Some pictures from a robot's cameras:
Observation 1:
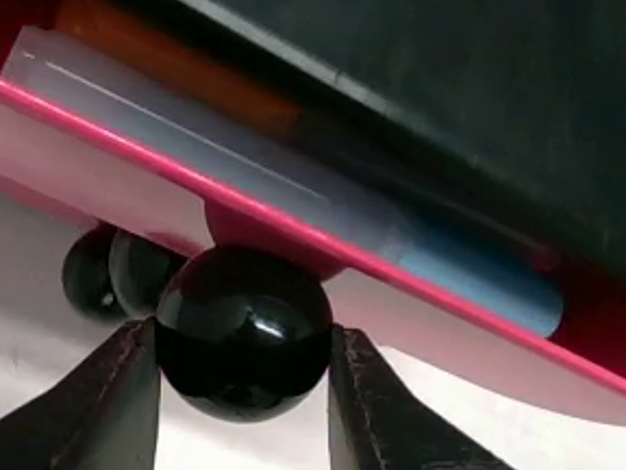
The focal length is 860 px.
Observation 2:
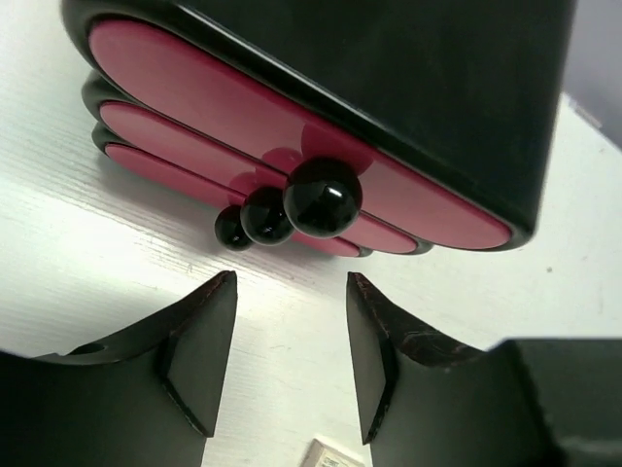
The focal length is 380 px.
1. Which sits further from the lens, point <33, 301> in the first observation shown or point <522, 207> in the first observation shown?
point <33, 301> in the first observation shown
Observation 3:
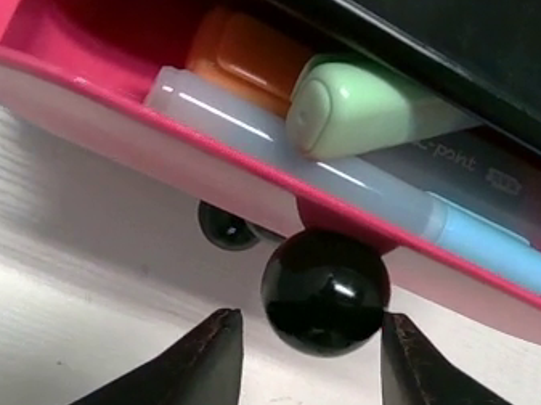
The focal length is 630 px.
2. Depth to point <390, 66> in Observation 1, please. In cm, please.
about 12.8 cm
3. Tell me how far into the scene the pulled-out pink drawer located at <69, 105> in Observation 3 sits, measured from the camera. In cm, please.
about 13.1 cm
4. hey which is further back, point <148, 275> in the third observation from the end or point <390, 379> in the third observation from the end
point <148, 275> in the third observation from the end
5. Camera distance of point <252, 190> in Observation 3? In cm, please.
about 14.6 cm
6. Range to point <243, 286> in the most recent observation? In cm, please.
about 29.9 cm
